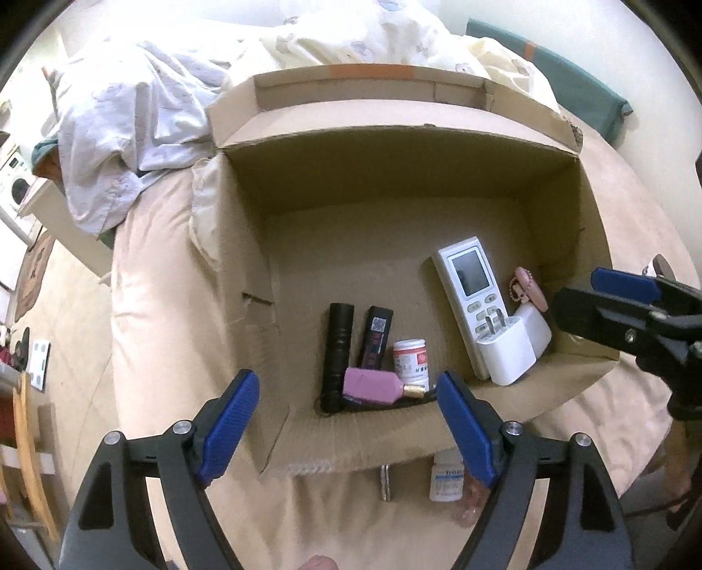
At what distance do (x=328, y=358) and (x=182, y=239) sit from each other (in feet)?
0.787

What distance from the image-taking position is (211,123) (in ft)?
0.386

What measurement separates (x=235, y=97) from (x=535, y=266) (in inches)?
12.83

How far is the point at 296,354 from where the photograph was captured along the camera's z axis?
0.217 metres

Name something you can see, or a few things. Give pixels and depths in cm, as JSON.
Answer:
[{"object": "black stick", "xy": [375, 337], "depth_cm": 21.3}, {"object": "pink bottle", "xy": [377, 386], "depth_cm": 19.2}, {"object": "white remote", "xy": [469, 285], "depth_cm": 21.1}, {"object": "beige sheet", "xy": [153, 307], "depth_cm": 24.7}, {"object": "black flashlight", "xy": [335, 350], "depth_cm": 20.5}, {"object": "open cardboard box", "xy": [395, 175], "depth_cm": 19.0}]

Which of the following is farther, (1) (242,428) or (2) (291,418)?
(2) (291,418)

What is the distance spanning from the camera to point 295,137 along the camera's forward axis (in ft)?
0.428

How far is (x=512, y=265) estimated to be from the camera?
9.27 inches

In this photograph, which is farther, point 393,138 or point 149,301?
point 149,301

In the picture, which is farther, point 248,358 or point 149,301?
point 149,301

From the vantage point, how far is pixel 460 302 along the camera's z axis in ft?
0.688

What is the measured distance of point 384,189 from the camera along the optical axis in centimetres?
21.3

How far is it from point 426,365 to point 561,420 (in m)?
0.167

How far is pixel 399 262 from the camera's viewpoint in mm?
230

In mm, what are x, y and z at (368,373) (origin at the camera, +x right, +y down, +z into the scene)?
(15, 56, 196)

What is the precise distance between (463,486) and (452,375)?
0.508ft

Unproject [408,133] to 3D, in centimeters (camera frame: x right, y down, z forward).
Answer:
(3.6, -9.9, 13.7)

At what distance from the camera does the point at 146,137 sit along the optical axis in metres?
0.292
